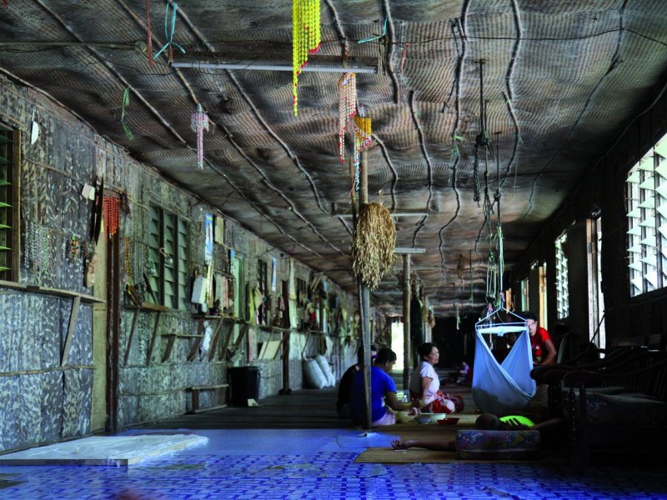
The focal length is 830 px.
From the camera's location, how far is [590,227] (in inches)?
419

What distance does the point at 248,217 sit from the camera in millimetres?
13505

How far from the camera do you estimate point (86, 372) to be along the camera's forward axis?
7.90 m

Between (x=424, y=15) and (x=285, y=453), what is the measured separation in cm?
350

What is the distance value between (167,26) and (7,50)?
1.31 m

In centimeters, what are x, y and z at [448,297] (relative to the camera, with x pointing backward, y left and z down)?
(-2867, -398, 163)

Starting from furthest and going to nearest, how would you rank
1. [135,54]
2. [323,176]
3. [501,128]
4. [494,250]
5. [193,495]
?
[494,250], [323,176], [501,128], [135,54], [193,495]

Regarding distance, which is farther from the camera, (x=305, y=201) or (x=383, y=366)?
(x=305, y=201)

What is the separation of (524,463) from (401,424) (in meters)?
3.07

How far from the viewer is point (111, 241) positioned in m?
8.67

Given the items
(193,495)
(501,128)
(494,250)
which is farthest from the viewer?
(494,250)

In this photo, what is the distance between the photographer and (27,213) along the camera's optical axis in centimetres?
682

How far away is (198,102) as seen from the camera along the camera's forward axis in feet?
24.4

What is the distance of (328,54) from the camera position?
6375 mm

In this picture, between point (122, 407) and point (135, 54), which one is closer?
point (135, 54)

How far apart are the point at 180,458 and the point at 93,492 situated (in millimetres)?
1519

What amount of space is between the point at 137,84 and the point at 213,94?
26.2 inches

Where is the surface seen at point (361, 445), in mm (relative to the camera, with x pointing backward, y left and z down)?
(-7061, -239, 1672)

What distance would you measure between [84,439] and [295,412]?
4584 millimetres

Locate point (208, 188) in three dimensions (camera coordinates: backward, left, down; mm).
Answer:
(-11166, 1688, -830)

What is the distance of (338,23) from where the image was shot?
5774 mm

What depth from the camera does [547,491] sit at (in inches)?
184

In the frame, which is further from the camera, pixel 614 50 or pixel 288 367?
pixel 288 367
